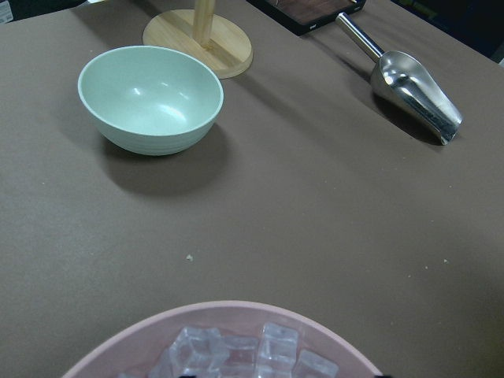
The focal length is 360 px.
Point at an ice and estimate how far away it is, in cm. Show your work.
Pixel: (312, 365)
Endpoints: (295, 363), (335, 363)
Apparent size = 335 - 295 = 40 px
Physical size ~ 2.2 cm
Distance from the camera = focal length * physical size / apparent size = 360 * 2.2 / 40 = 19.8 cm
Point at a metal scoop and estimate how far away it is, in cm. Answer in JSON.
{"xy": [402, 80], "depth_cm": 51.8}
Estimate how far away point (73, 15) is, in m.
0.485
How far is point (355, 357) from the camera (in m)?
0.192
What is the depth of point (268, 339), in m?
0.207
